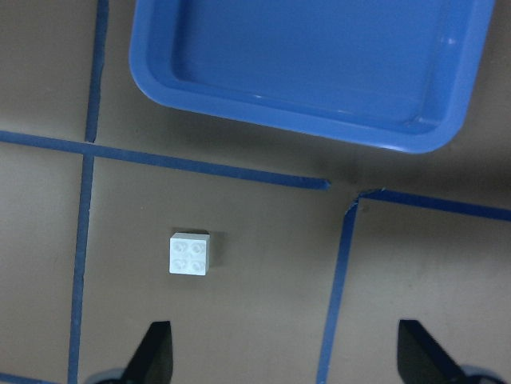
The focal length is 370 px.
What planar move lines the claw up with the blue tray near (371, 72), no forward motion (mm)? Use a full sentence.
To face the blue tray head-on, the hand should translate 84 millimeters to the right and 143 millimeters up.

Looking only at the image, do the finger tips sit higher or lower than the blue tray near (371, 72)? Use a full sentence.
In the image, the finger tips appear lower than the blue tray near (371, 72).

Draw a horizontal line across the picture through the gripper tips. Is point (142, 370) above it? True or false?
False.

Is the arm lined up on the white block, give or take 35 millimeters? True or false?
false

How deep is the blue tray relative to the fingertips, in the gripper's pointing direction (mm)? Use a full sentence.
The remaining forward travel before the fingers are even with the blue tray is 165 millimeters.

